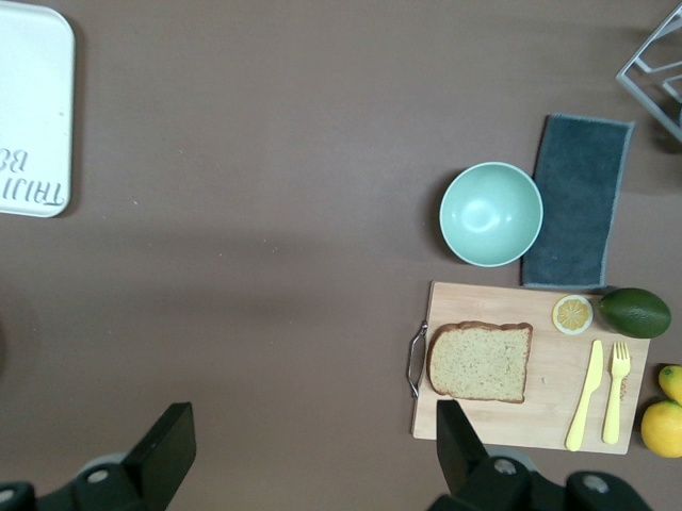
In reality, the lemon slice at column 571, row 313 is 5.7 centimeters wide.
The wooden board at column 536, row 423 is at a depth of 60.9 centimeters.
